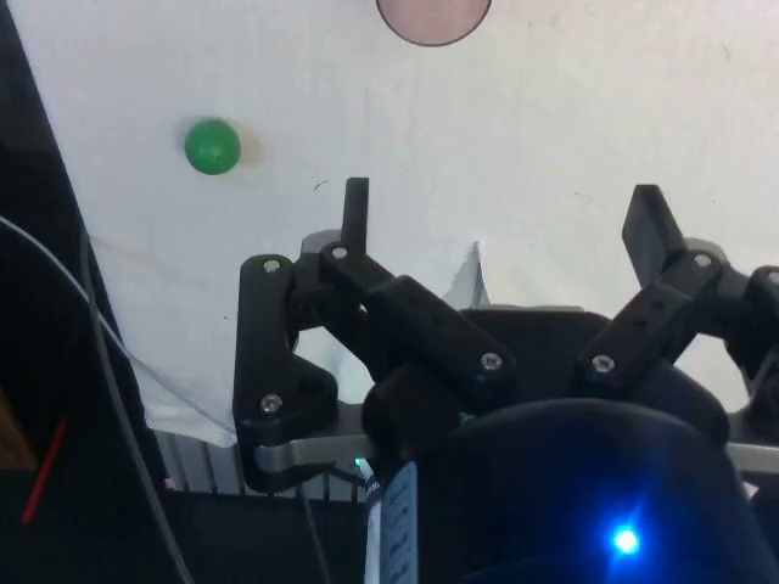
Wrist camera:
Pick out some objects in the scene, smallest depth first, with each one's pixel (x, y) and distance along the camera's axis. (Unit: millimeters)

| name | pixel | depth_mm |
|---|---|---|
| green ball | [212, 146] | 591 |
| red stick | [29, 510] | 1038 |

